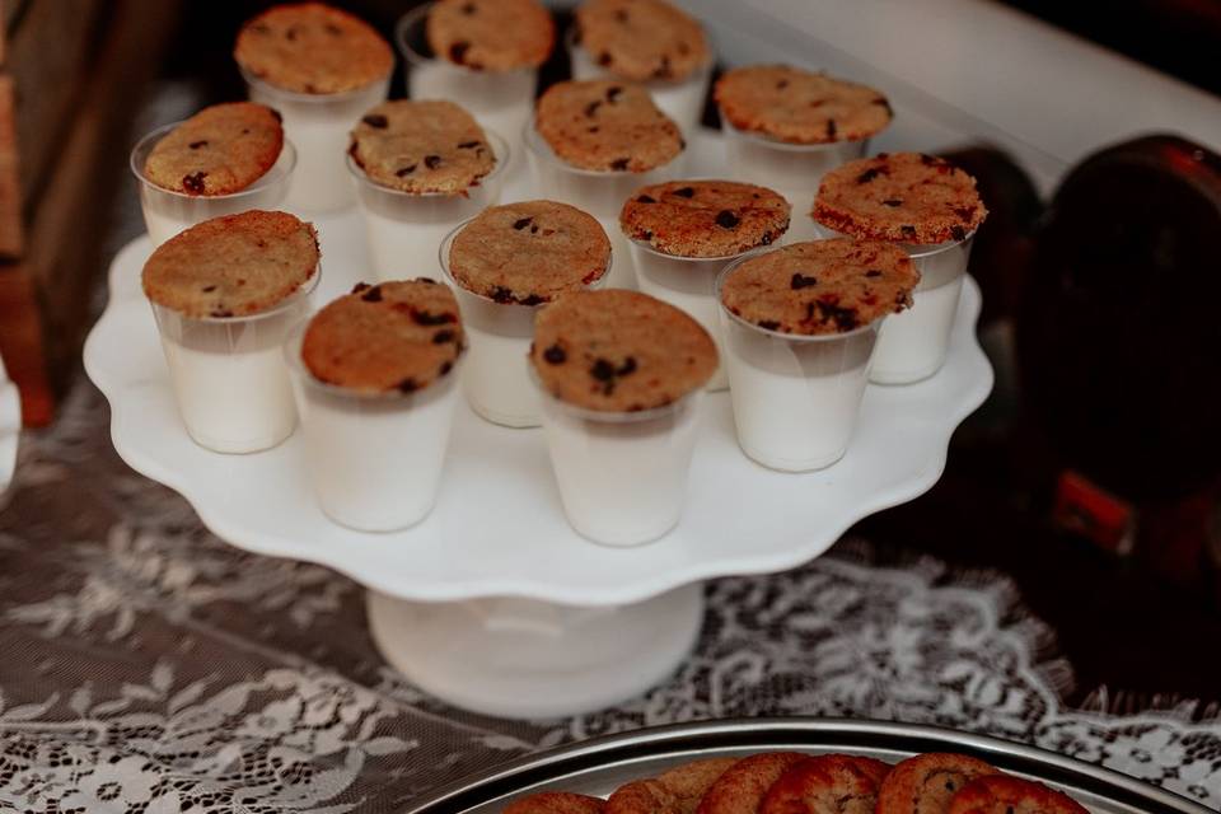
* **the clear plastic shot glass at (373,447)_width (mm):** 52
* **longest extent of the cake stand pedestal base (mm):** 97
* **the cookie on tray at (820,286) measured length (mm):** 54
* **range to the white cake stand (mm):** 575
